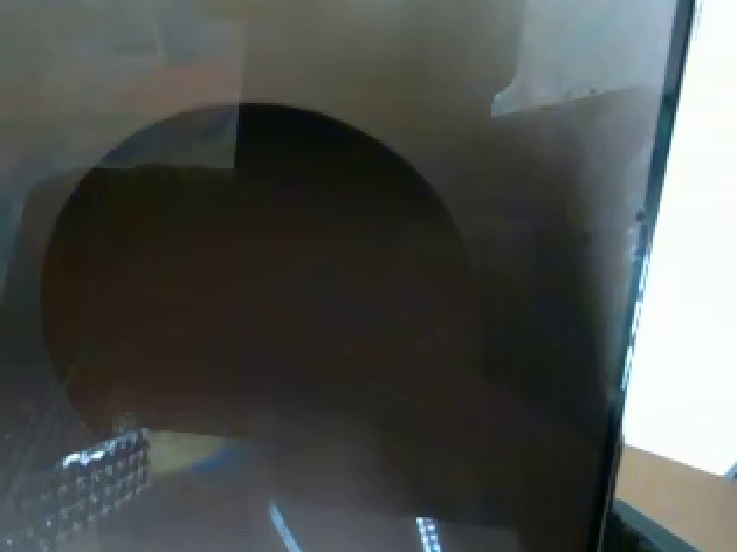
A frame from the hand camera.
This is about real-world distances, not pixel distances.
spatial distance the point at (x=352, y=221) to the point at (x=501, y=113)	18 mm
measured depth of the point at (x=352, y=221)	77 mm
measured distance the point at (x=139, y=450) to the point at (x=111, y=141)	35 mm
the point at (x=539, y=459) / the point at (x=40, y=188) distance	61 mm
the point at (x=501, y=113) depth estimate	75 mm
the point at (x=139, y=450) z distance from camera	83 mm
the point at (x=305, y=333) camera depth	81 mm
